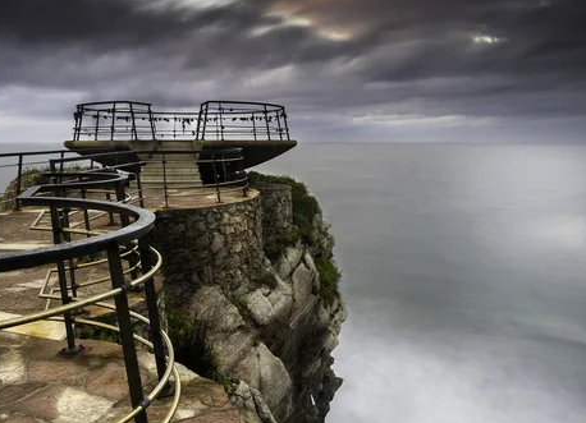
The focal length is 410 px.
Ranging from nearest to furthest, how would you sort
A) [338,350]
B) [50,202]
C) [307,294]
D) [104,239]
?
[104,239] → [50,202] → [307,294] → [338,350]

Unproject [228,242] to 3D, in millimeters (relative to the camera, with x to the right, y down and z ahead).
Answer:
(-1531, 729, 9799)

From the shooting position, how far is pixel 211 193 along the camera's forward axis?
11664 mm

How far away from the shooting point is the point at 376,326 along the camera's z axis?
58.8 meters

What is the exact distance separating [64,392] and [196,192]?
9447 millimetres

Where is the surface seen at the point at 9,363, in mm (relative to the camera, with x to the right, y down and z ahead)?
(-2223, 1193, 3334)

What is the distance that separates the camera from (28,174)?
593 inches

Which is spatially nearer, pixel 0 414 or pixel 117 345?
pixel 0 414

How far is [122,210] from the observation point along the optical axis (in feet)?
7.46

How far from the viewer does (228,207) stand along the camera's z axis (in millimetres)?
9785

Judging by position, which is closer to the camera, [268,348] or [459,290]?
[268,348]

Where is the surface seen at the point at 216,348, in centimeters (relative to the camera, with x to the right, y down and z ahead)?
(-159, 287, 873)

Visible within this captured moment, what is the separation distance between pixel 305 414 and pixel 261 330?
5.37 metres

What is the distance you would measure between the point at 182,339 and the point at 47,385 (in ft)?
16.1

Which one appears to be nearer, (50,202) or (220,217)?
(50,202)

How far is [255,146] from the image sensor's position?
14.7 metres

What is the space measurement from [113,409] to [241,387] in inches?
170

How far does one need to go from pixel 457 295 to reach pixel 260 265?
6482 centimetres

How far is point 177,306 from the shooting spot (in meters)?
9.21

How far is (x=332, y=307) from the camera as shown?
14245mm

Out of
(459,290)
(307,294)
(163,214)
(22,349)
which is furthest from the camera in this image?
(459,290)

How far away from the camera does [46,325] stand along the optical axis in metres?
4.07

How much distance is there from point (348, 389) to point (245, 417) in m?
43.9
